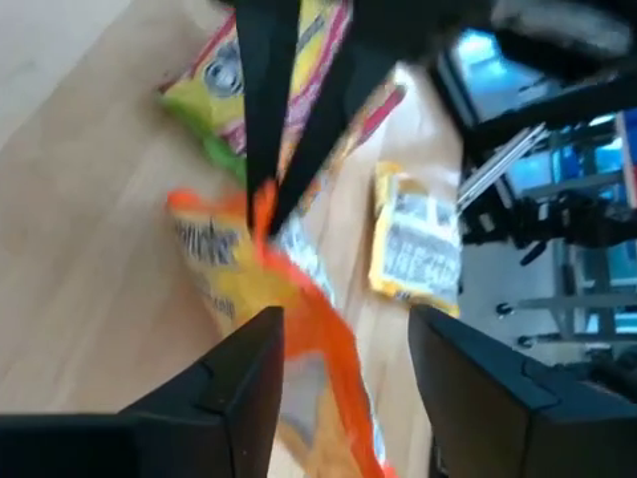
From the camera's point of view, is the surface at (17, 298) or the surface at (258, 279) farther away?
That would be the surface at (17, 298).
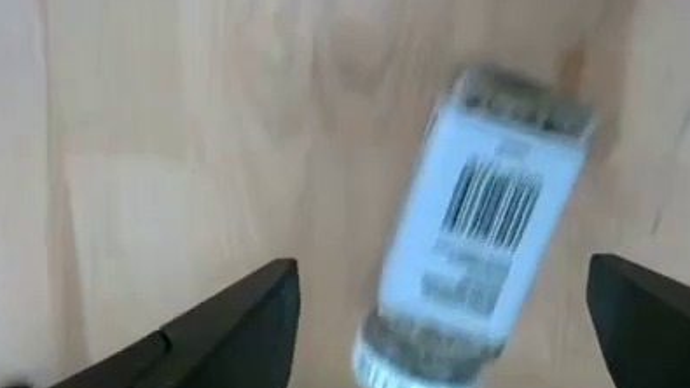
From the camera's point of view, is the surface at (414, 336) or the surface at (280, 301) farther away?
That would be the surface at (414, 336).
